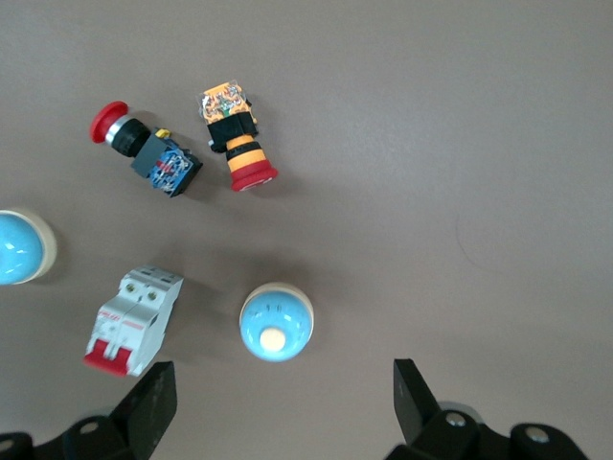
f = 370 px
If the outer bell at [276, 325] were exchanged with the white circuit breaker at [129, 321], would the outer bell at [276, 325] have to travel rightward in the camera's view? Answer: No
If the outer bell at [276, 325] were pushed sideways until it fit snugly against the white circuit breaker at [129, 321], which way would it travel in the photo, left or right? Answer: Left
